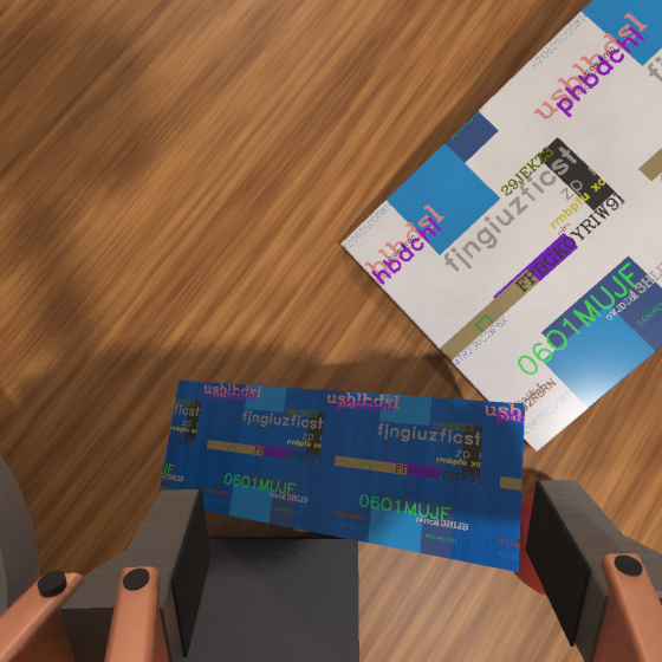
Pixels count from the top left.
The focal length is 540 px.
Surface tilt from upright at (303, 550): 90°
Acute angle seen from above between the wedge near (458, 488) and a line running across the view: 6°
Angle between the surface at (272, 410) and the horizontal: 26°
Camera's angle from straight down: 12°
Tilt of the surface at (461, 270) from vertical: 74°
